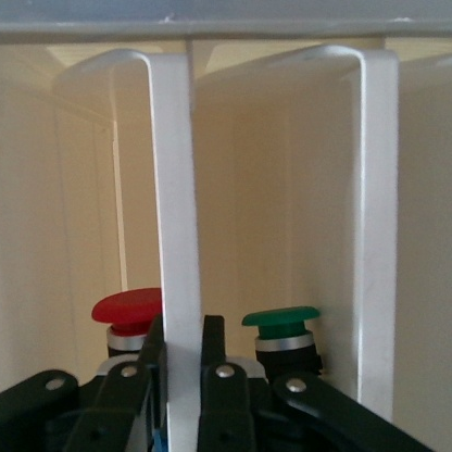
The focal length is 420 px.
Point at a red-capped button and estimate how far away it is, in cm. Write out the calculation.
Position in the image: (132, 310)
Opposite edges: (126, 291), (126, 335)
Span in pixels = 335 - 291 = 44 px
True span: about 1.9 cm
Depth = focal length * true span / span in pixels = 420 * 1.9 / 44 = 18.1 cm
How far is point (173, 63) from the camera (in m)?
0.125
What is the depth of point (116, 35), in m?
0.120
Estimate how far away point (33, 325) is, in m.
0.164
